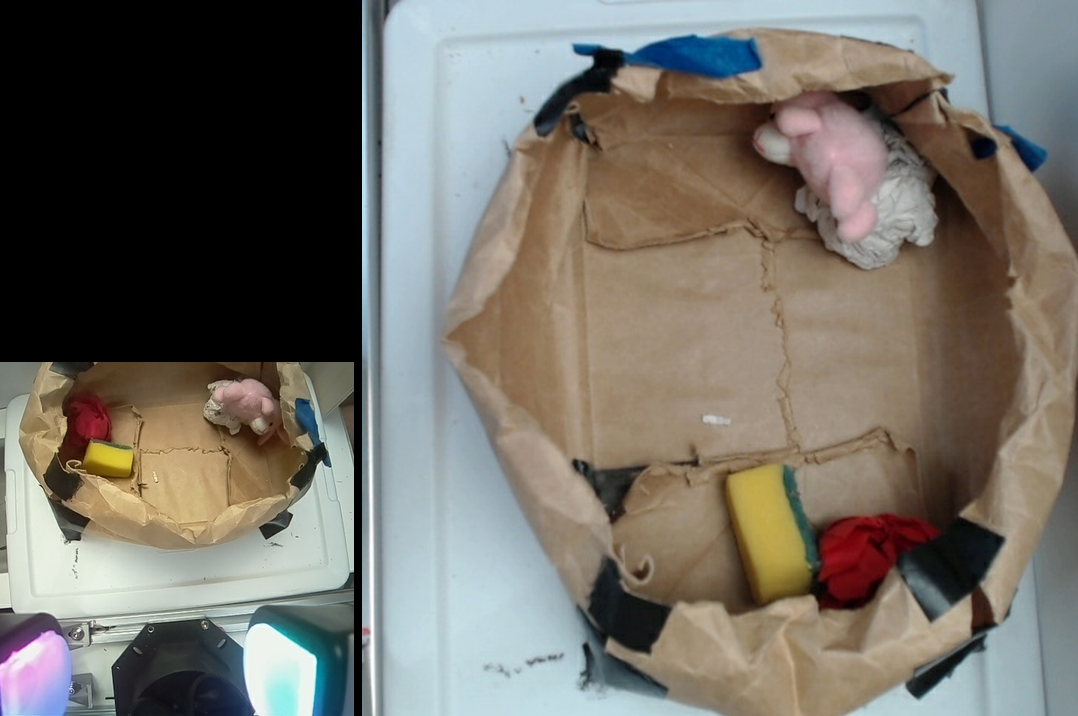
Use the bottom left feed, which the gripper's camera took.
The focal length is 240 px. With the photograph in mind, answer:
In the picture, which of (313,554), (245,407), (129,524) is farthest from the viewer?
(313,554)

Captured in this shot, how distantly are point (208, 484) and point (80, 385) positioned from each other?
18.5cm

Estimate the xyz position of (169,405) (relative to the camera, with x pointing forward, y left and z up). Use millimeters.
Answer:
(305, 8, 169)

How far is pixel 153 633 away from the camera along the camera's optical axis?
0.274 m

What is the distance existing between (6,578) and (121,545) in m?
0.163

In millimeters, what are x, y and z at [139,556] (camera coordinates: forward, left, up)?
(287, 44, -21)

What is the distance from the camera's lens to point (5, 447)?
0.293 m

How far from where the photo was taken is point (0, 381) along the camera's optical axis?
0.272 metres

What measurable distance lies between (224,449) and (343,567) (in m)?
0.205

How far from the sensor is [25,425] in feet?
0.632

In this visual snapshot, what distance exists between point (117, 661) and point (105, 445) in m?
0.244

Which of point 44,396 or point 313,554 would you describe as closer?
point 44,396

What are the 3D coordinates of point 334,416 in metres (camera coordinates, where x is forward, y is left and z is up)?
(0.335, -0.216, 0.168)

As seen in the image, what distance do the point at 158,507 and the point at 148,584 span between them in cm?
9.2

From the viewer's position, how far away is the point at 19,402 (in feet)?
0.998

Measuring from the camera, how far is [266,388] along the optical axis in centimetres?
24.7

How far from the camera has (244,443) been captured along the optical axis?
0.302 meters

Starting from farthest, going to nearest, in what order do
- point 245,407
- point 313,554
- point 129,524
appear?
point 313,554 → point 245,407 → point 129,524

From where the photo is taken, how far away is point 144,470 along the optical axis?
0.952ft

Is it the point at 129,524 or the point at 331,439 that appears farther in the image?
the point at 331,439

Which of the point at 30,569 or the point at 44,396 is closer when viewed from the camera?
the point at 44,396

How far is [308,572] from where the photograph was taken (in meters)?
0.303

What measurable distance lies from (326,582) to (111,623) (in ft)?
0.861
